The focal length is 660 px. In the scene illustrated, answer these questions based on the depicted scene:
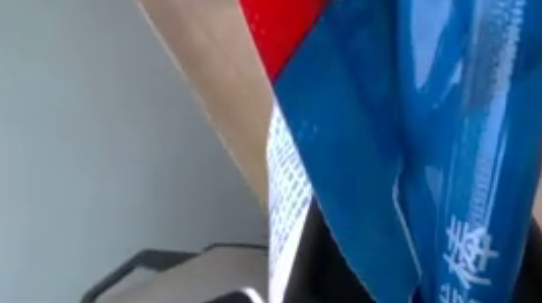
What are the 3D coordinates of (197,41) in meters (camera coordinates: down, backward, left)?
(-0.092, -0.558, 0.059)

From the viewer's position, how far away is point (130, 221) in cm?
142.5

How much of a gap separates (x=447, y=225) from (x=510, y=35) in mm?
20

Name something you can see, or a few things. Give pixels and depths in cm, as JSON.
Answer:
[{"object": "packet", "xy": [445, 89], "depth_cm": 6.2}]

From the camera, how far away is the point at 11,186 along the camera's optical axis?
1536 millimetres

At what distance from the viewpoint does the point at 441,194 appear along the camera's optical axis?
66 mm

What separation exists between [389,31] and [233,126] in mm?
452

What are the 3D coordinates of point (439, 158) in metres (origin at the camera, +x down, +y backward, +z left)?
(0.001, -0.065, -0.017)

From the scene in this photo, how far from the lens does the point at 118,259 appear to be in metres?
1.393

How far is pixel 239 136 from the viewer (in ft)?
1.679

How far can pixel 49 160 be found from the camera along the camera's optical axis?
1.542 metres

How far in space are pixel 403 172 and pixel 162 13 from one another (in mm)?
532

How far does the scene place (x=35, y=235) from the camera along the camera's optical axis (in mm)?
1465

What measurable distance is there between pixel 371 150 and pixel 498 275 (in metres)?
0.018

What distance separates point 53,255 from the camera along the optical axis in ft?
4.697
